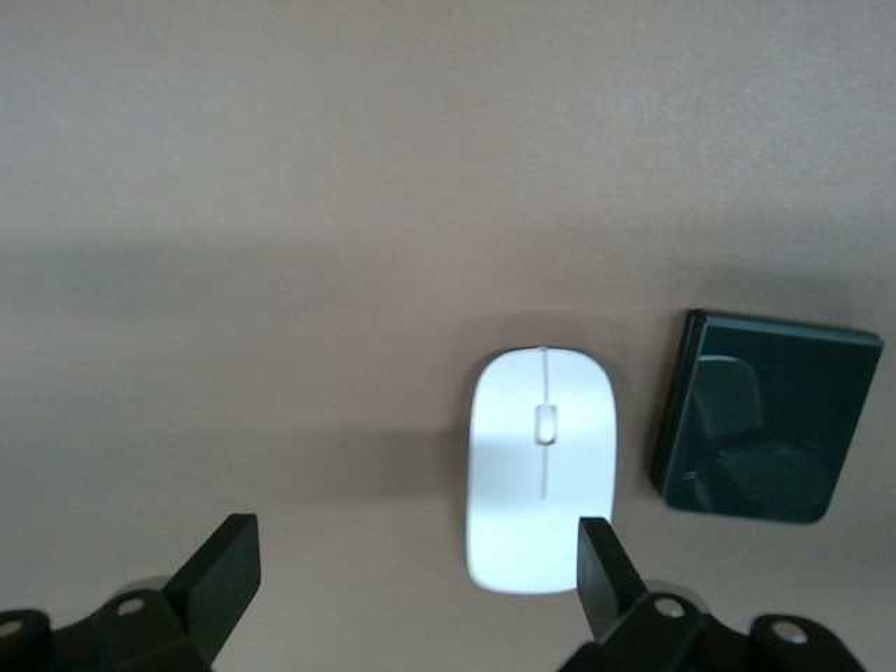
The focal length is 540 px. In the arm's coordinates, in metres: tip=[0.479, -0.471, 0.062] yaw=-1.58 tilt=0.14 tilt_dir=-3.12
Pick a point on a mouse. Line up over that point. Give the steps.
Mouse: pixel (539, 469)
Going straight down, the gripper lands at: (427, 451)
Gap right in the image ~ 0.044 m
Gap up in the image ~ 0.002 m
Image right, in the arm's axes = (cos(yaw), sin(yaw)) = (cos(-1.58), sin(-1.58)) = (-0.009, -1.000)
Image up, in the arm's axes = (-sin(yaw), cos(yaw)) = (1.000, -0.009)
Move = gap right * image right + gap up * image up = 0.044 * (-0.009, -1.000) + 0.002 * (1.000, -0.009) = (0.002, -0.044) m
New position = tip + move = (0.479, -0.471) + (0.002, -0.044) = (0.481, -0.515) m
Length of the move = sqrt(0.002**2 + (-0.044)**2) = 0.044 m
Already lined up (within 0.02 m)? 0.044 >= 0.02, so no
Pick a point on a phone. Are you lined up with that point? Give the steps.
Phone: pixel (766, 416)
Going straight down, the gripper lands at: (427, 451)
Gap right in the image ~ 0.136 m
Gap up in the image ~ 0.017 m
Image right, in the arm's axes = (cos(yaw), sin(yaw)) = (cos(-1.58), sin(-1.58)) = (-0.009, -1.000)
Image up, in the arm's axes = (-sin(yaw), cos(yaw)) = (1.000, -0.009)
Move = gap right * image right + gap up * image up = 0.136 * (-0.009, -1.000) + 0.017 * (1.000, -0.009) = (0.016, -0.136) m
New position = tip + move = (0.479, -0.471) + (0.016, -0.136) = (0.495, -0.607) m
Length of the move = sqrt(0.016**2 + (-0.136)**2) = 0.137 m
Lined up (within 0.02 m)? 0.137 >= 0.02, so no
